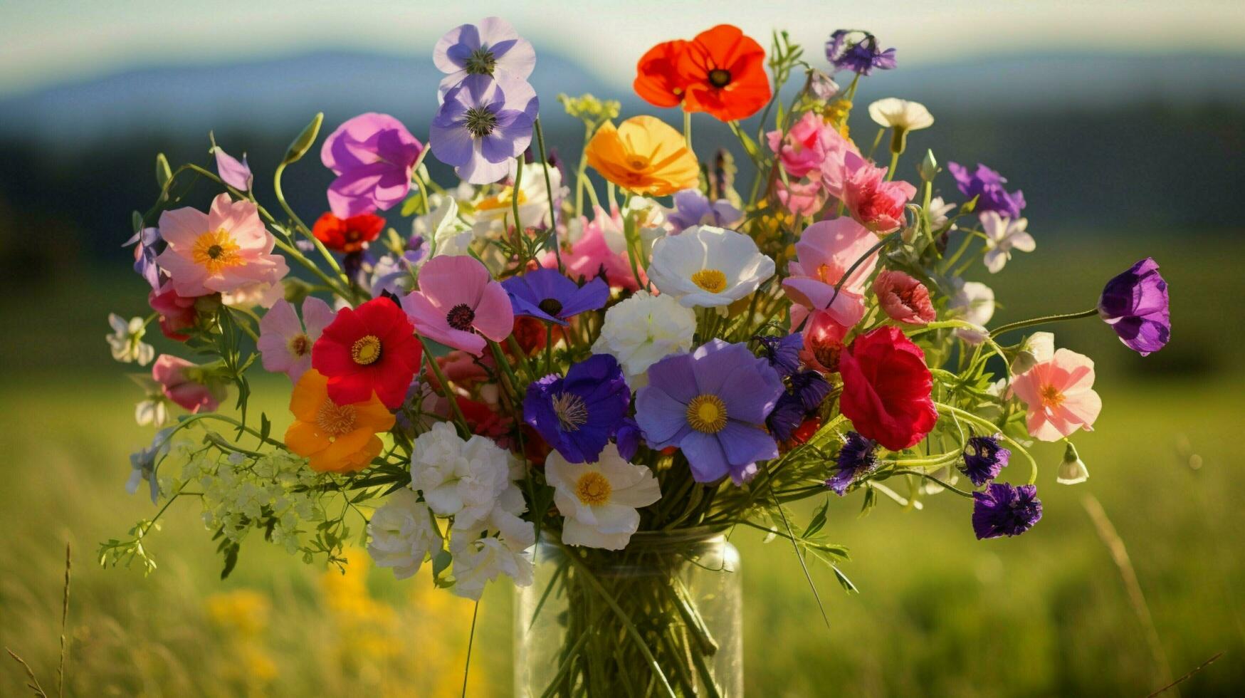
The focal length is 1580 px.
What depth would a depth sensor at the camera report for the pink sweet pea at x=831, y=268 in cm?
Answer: ~71.8 centimeters
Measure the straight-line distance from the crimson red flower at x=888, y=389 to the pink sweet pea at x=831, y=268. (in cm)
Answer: ~7.2 centimeters
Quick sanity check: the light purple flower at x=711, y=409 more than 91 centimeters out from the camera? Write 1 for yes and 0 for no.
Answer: 0
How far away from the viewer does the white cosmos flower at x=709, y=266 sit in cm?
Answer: ~71.4 centimeters
